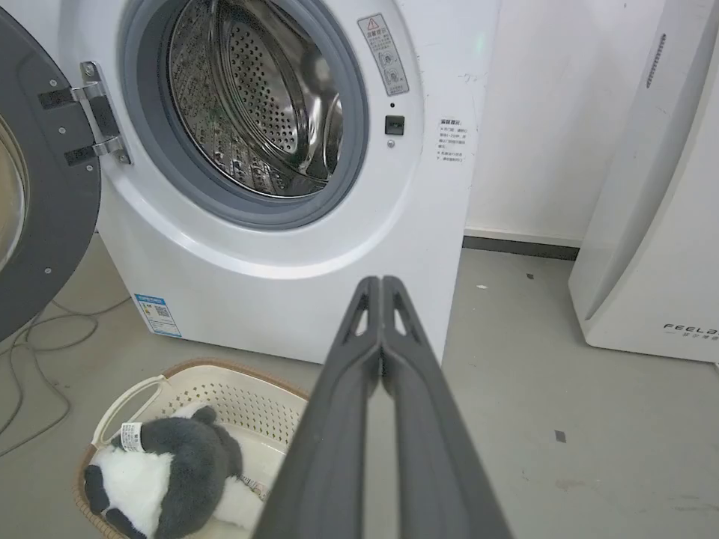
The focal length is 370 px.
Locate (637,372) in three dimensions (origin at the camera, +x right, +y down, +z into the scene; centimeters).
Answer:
(55.7, 20.6, 70.4)

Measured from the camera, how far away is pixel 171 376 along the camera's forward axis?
0.559 metres

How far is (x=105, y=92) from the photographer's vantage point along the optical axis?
1.638ft

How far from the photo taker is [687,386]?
668 mm

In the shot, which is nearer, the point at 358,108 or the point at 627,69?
the point at 358,108

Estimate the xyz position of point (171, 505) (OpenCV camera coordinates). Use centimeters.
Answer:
(-20.7, 26.0, 40.6)

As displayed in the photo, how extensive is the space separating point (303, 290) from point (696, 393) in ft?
2.496

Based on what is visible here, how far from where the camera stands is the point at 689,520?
49.4cm

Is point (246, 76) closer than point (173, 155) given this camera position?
No

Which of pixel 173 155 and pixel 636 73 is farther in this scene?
pixel 636 73

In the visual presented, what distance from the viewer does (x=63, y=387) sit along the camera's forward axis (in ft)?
2.419

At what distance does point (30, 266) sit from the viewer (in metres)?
0.490

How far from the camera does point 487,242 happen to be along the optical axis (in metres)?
1.033

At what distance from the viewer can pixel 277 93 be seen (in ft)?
2.645

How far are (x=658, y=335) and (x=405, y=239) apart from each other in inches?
22.71

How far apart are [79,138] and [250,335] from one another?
0.412 meters

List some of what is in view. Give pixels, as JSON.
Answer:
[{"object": "cables", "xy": [18, 383]}]

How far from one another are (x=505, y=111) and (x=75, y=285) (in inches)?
46.74
